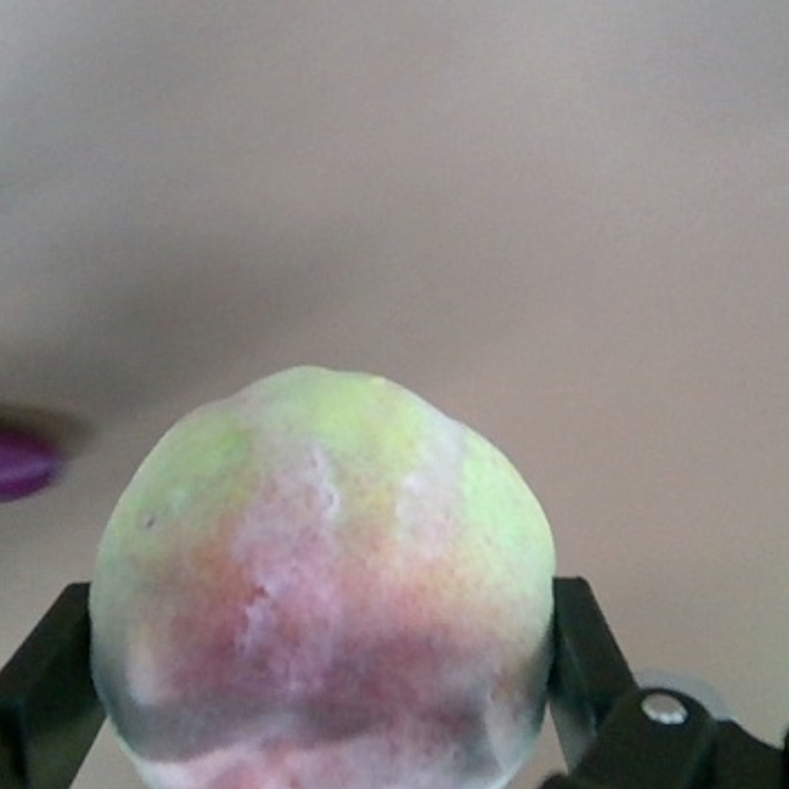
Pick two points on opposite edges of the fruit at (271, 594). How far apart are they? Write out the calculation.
Physical size ≈ 7.1 cm
Edges: (92, 594), (550, 594)
Apparent size = 550 − 92 = 458 px
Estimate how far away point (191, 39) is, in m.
0.332
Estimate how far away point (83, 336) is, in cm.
39.5
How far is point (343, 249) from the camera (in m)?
0.378
